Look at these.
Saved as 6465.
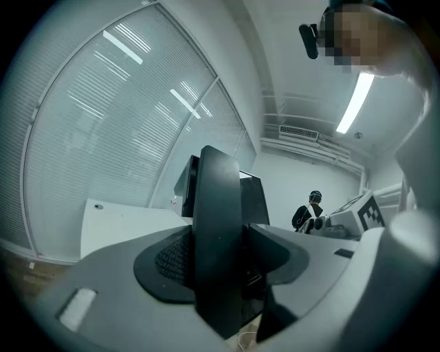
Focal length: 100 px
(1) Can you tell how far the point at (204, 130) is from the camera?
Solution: 1.15 m
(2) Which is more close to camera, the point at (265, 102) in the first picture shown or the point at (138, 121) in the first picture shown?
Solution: The point at (138, 121) in the first picture shown
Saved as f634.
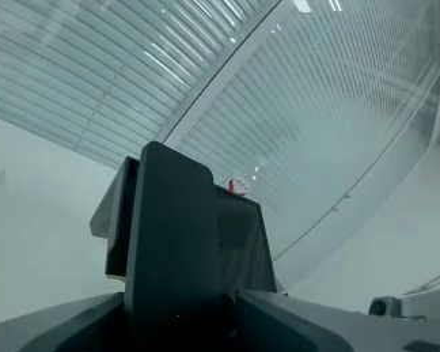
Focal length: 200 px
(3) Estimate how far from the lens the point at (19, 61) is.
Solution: 0.24 m
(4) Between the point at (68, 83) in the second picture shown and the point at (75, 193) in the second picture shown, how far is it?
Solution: 0.22 m
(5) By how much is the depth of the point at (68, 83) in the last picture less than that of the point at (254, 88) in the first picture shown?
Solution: 1.37 m
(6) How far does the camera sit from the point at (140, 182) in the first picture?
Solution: 0.76 m
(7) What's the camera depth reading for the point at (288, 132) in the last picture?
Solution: 0.67 m
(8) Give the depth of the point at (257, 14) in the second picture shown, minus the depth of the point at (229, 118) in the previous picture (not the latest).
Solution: -1.03 m
